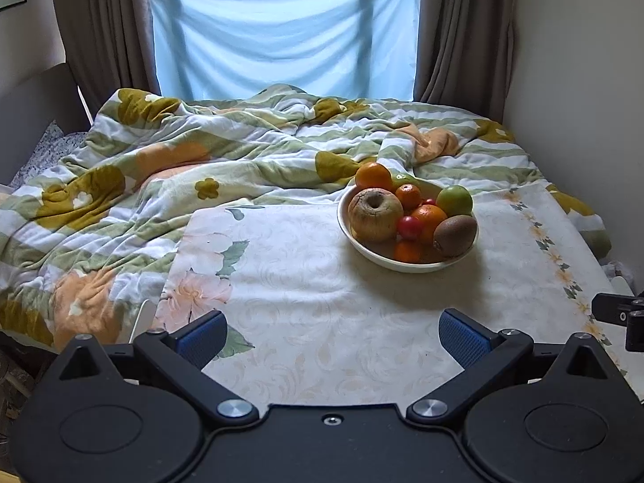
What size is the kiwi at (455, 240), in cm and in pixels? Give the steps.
Actual size ≈ 4.9 cm
Edges: (455, 215), (455, 256)
Apparent size = 256 − 215 = 41 px
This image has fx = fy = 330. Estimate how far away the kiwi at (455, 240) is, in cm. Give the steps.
Distance = focal length × actual size / apparent size = 330 × 4.9 / 41 = 39.4 cm
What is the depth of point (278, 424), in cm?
5.8
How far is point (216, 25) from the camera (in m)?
1.250
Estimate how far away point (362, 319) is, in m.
0.359
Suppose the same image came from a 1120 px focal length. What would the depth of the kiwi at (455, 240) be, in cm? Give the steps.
Distance = focal length × actual size / apparent size = 1120 × 4.9 / 41 = 133.9 cm
